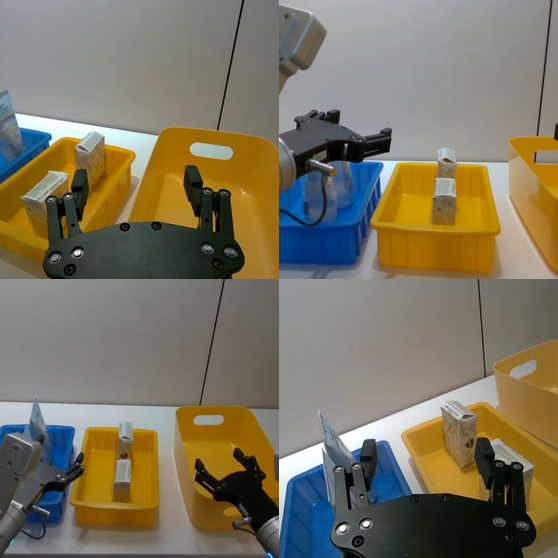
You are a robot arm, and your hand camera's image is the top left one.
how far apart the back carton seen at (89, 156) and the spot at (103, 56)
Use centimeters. 31.5
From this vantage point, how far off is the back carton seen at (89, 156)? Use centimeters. 40.1
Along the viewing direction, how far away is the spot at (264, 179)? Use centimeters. 41.4
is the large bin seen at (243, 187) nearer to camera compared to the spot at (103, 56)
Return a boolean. true
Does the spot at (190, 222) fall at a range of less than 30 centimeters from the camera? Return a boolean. false
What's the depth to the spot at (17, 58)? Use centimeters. 66.8
